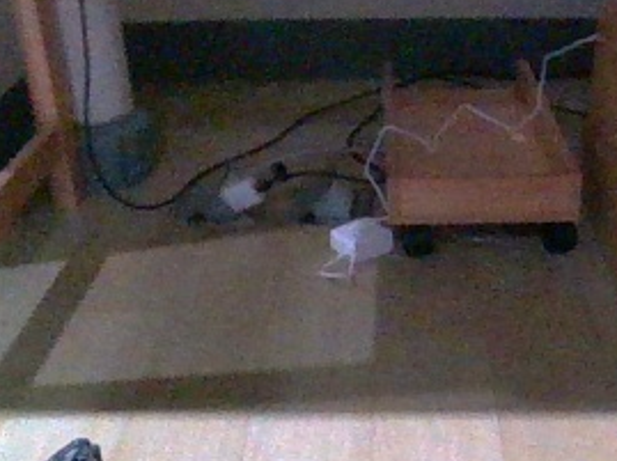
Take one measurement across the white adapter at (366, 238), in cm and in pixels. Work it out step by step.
True size ≈ 7.9 cm
Endpoints: (334, 249), (389, 231)
Size in pixels = √((389 − 334)² + (249 − 231)²) = 58 px
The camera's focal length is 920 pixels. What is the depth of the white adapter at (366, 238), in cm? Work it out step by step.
Distance = focal length × true size ÷ size in pixels = 920 × 7.9 ÷ 58 = 125.3 cm
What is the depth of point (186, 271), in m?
1.195
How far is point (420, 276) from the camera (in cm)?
118.7
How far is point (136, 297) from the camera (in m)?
1.139
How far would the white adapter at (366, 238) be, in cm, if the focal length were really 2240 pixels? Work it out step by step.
Distance = focal length × true size ÷ size in pixels = 2240 × 7.9 ÷ 58 = 305.1 cm
